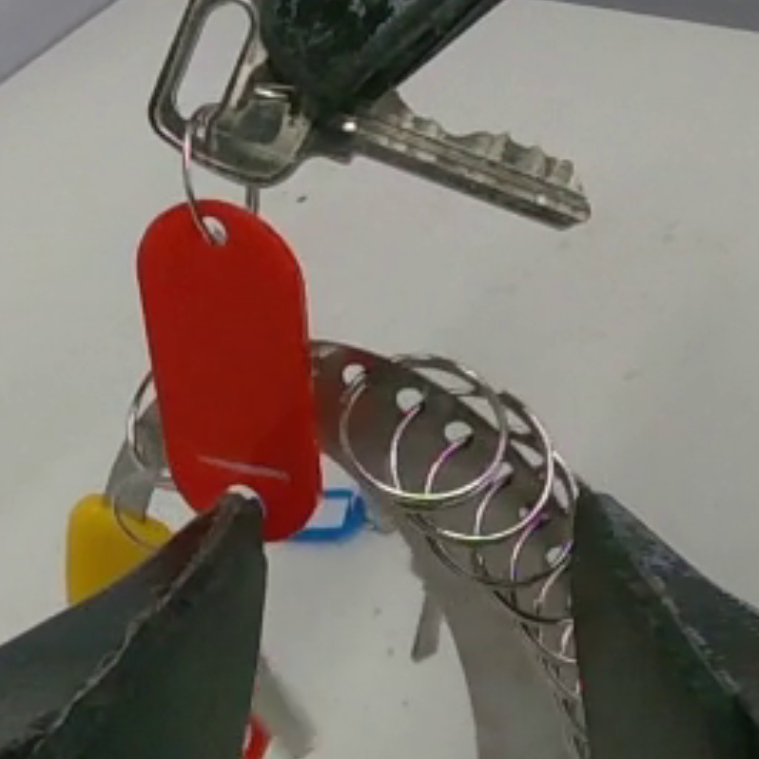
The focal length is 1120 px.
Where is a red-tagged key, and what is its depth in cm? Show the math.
Location: (221, 301)
Edge pixels: (155, 379), (308, 362)
Span in pixels = sqrt((308 - 155)^2 + (379 - 362)^2) = 154 px
Actual span: about 2.0 cm
Depth = focal length * actual span / span in pixels = 1120 * 2.0 / 154 = 14.5 cm
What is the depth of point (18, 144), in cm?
64.3
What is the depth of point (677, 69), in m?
0.600
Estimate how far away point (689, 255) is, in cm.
49.8
